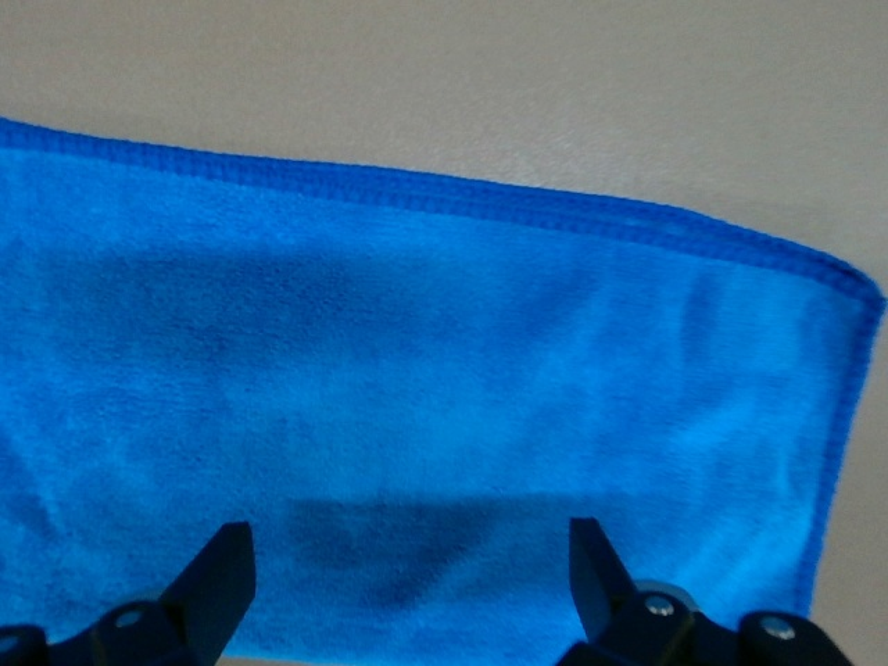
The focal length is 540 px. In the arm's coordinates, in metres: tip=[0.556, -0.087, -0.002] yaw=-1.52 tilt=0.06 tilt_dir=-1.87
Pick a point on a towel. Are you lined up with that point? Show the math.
Towel: at (403, 371)
Where the gripper would land: (412, 530)
Offset right in the image: about -0.001 m
Offset up in the image: about 0.051 m
Image right, in the arm's axes = (cos(yaw), sin(yaw)) = (cos(-1.52), sin(-1.52)) = (0.051, -0.999)
Image up, in the arm's axes = (-sin(yaw), cos(yaw)) = (0.999, 0.051)
Move = offset right * image right + offset up * image up = -0.001 * (0.051, -0.999) + 0.051 * (0.999, 0.051) = (0.051, 0.004) m
Goal = tip + move = (0.556, -0.087) + (0.051, 0.004) = (0.607, -0.083) m
Length of the move = sqrt(0.051^2 + 0.004^2) = 0.051 m
Lined up (within 0.02 m)? 0.051 >= 0.02, so no
